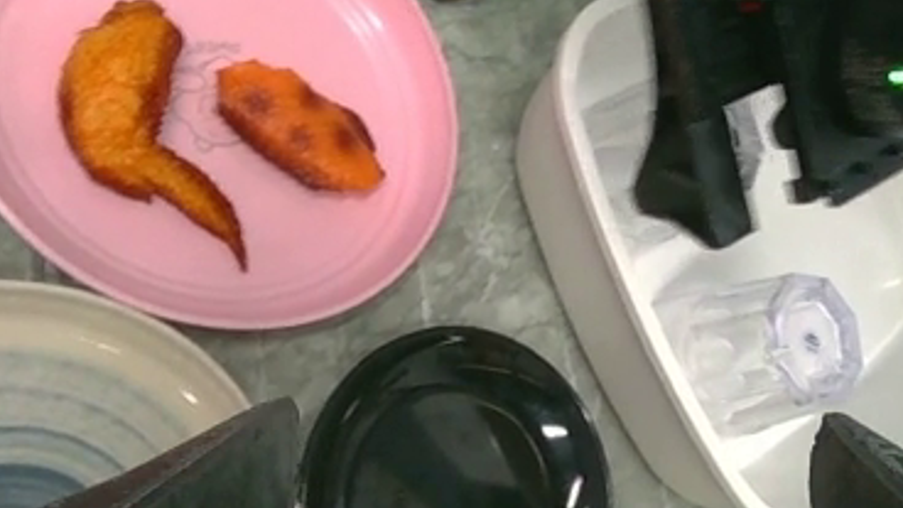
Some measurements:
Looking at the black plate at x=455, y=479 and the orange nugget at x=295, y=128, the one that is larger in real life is the black plate.
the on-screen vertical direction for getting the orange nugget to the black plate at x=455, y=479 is down
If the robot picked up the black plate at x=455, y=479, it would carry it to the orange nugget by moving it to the left in the frame.
